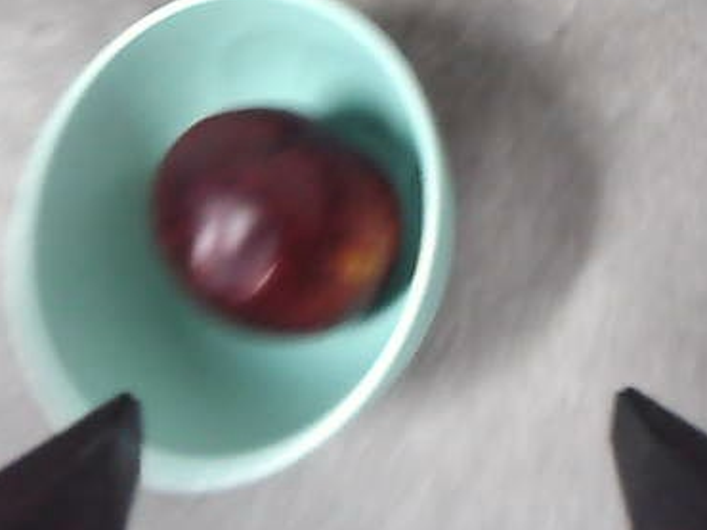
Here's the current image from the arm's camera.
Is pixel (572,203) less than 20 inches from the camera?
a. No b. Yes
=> b
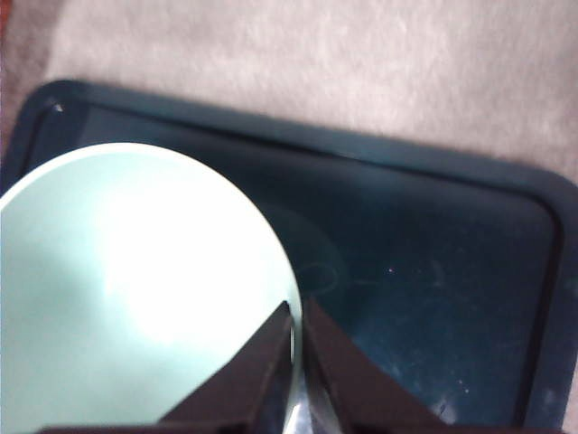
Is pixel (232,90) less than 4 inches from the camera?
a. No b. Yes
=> a
